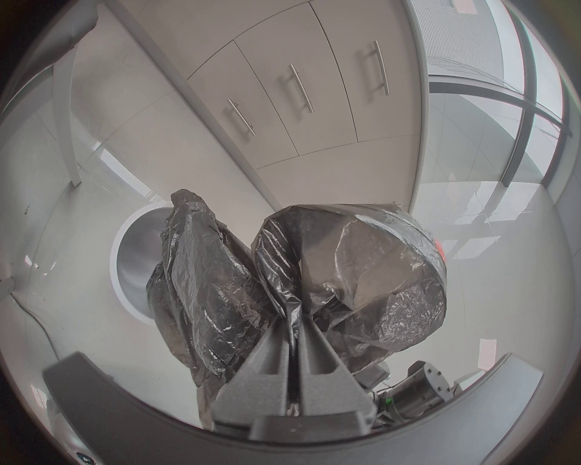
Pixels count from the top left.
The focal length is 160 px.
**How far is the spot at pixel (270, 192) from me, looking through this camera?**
33.1 inches

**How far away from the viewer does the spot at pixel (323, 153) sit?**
21.1 inches

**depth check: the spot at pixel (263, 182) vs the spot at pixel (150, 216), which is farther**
The spot at pixel (263, 182)

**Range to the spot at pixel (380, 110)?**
13.8 inches

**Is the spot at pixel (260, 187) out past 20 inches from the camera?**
Yes

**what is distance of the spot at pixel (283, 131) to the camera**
19.3 inches

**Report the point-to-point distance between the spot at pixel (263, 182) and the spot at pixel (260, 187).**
1.9 inches

